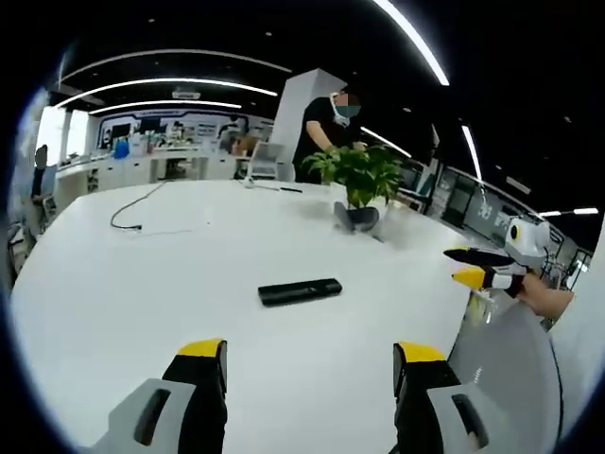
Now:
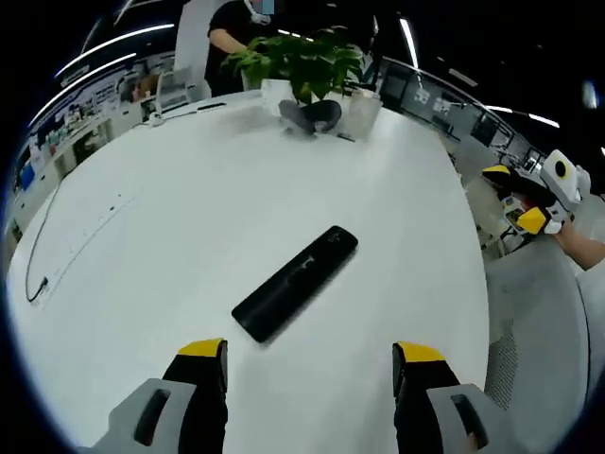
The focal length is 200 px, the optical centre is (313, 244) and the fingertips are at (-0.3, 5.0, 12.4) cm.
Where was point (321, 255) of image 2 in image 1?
[319, 289]
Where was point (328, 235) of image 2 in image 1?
[327, 281]
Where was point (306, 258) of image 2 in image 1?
[308, 285]
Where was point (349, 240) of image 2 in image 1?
[337, 288]
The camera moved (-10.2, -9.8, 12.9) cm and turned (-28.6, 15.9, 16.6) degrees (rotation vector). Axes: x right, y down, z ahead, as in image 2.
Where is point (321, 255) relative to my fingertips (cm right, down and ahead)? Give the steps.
In image 1: (319, 289)
Lens distortion: small
Without the rotation = (319, 289) rotated by (28.6, -15.9, -16.6) degrees = (260, 192)
Parallax in y = 192 - 255 = -63 px
Pixels from centre = 192 - 244 = -52 px
Depth = (focal length * move down - pixels from centre * move ahead) / parallax = (200 * (-9.8) - (-52) * 12.9) / (-63) = (-1960 - (-670.8)) / (-63) = -1289.2 / (-63) = 20.5 cm
Right of the camera = (x - centre x) * depth / focal length = (321 - 313) * 20.5 / 200 = 0.8 cm
Down from the camera = (y - centre y) * depth / focal length = (255 - 244) * 20.5 / 200 = 1.1 cm
Offset = (right, down, depth) - fingertips = (0.8, 1.1, 20.5) - (-0.3, 5.0, 12.4) = (1.1, -3.9, 8.1) cm
Would the fingertips close on that exact spot? no
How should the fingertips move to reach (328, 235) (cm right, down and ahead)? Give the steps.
In image 1: (327, 281)
Lens distortion: small
Without the rotation = (327, 281) rotated by (28.6, -15.9, -16.6) degrees = (265, 182)
Parallax in x = 265 - 328 = -63 px
Pixels from centre = 265 - 313 = -48 px
Depth = (focal length * move right - pixels from centre * move ahead) / parallax = (200 * (-10.2) - (-48) * 12.9) / (-63) = (-2040 - (-619.2)) / (-63) = -1420.8 / (-63) = 22.6 cm
Right of the camera = (x - centre x) * depth / focal length = (328 - 313) * 22.6 / 200 = 1.7 cm
Down from the camera = (y - centre y) * depth / focal length = (235 - 244) * 22.6 / 200 = -1.0 cm
Offset = (right, down, depth) - fingertips = (1.7, -1.0, 22.6) - (-0.3, 5.0, 12.4) = (2.0, -6.0, 10.2) cm
Would the fingertips close on that exact spot? no
